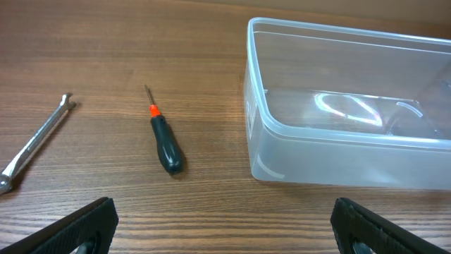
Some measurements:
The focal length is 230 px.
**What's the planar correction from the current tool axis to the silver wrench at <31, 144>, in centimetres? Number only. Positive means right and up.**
-20.4, -4.8

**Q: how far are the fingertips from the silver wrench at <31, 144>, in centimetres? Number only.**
24.9

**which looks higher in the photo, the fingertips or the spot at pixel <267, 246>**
the fingertips

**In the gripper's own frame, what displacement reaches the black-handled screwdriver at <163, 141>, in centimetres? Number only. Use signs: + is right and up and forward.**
-6.8, -5.1, 14.7

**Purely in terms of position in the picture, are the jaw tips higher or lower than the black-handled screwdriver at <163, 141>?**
lower

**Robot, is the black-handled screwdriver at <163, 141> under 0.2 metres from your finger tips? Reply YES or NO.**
YES

